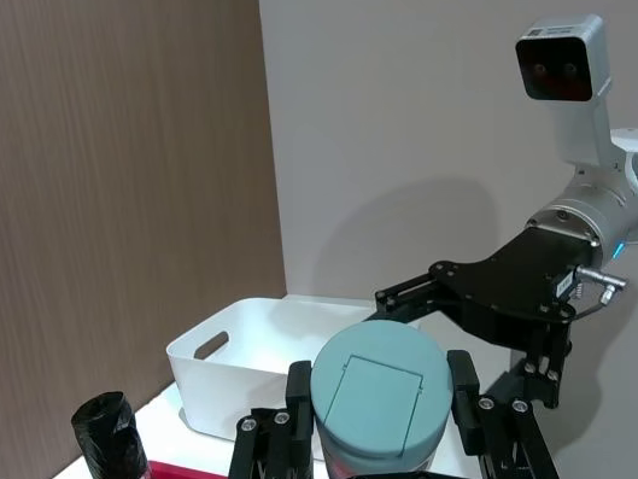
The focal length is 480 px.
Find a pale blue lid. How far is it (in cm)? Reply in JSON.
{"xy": [379, 399], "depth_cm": 16.1}
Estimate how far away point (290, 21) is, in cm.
92.3
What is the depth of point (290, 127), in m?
0.979
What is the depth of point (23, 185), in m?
0.505
